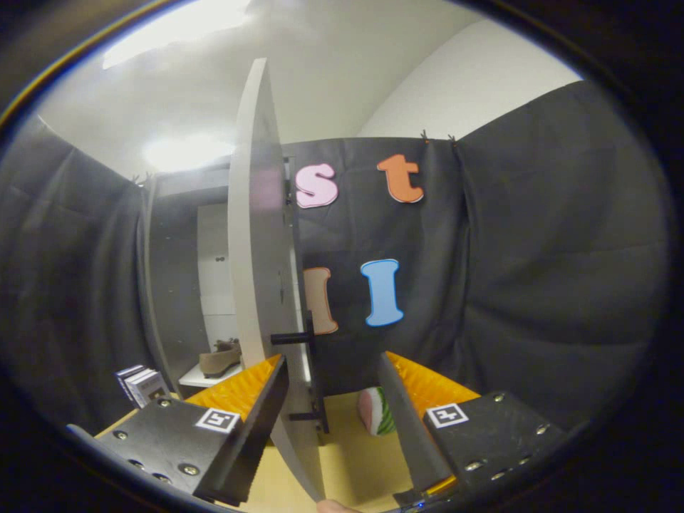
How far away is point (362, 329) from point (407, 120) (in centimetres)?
165.7

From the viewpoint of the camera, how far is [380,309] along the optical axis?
0.92m

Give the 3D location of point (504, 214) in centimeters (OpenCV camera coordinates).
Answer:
(64.0, -19.5, 74.5)

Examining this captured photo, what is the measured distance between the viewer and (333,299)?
2.986ft

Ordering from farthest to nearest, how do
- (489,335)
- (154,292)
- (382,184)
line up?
(382,184)
(489,335)
(154,292)

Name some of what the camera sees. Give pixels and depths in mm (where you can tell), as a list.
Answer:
- shoe (220, 358): 492 mm
- open cabinet door (261, 234)

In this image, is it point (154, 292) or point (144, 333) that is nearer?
point (154, 292)

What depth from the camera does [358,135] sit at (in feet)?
7.60

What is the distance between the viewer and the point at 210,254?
742mm

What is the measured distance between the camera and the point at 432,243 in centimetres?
96.1

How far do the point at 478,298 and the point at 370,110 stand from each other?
218.5cm

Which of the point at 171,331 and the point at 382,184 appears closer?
the point at 171,331

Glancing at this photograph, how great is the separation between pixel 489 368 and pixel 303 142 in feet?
4.67

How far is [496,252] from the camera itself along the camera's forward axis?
78.8 centimetres

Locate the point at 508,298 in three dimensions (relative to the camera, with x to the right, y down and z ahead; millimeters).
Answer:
(630, 171, 708)

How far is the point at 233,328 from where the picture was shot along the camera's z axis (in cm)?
73.0

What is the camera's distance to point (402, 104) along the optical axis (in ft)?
4.81

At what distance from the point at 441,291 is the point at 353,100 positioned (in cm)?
204.9
